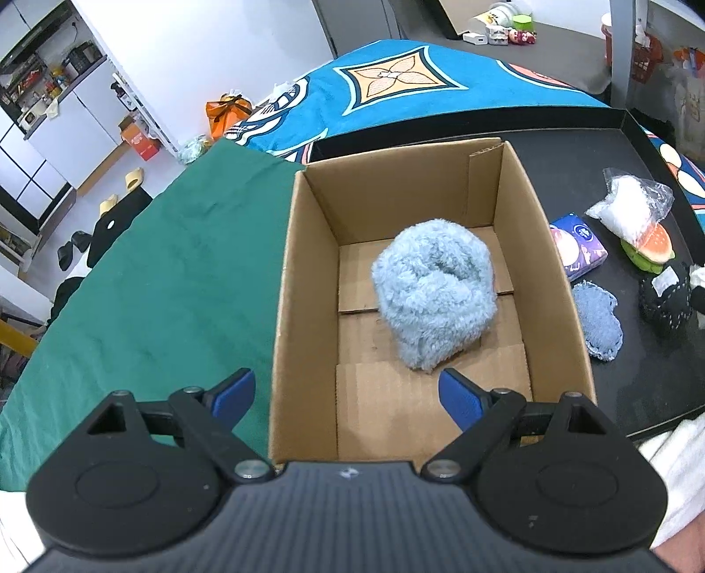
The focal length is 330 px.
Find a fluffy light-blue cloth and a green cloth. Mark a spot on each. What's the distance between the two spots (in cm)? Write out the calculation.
Fluffy light-blue cloth: pixel (434, 277), depth ≈ 19.0 cm
Green cloth: pixel (177, 307), depth ≈ 35.1 cm
Offset across the image ≈ 25.4 cm
Depth offset = 35.1 - 19.0 = 16.1 cm
Total distance = sqrt(offset across the image^2 + depth offset^2) = sqrt(25.4^2 + 16.1^2) = 30.1 cm
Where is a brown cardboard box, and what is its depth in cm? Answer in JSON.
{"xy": [346, 399], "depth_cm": 23.0}
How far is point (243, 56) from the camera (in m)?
1.125
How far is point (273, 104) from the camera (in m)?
0.508
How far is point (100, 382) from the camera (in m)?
0.340
